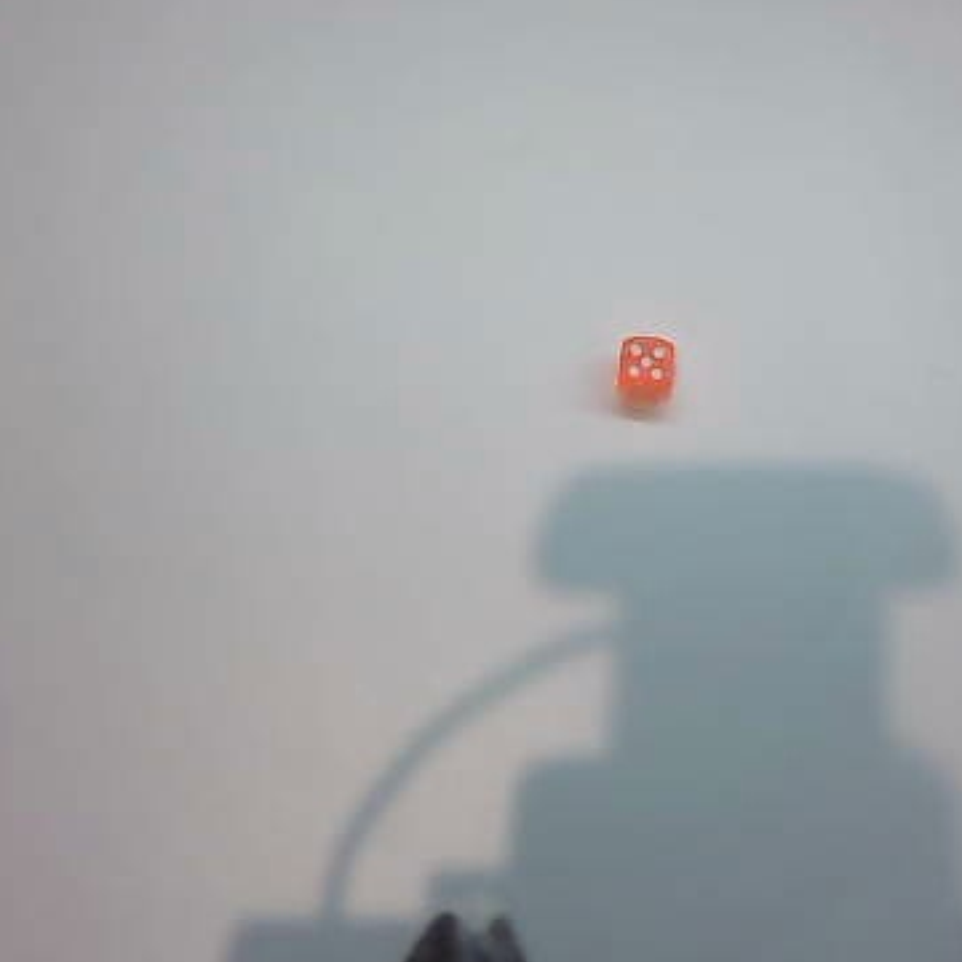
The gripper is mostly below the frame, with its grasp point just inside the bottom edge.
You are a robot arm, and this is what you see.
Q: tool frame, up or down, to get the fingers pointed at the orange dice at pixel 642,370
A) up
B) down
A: B) down
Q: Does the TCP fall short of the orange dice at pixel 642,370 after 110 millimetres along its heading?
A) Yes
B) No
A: A) Yes
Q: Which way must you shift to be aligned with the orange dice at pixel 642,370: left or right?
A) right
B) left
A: A) right
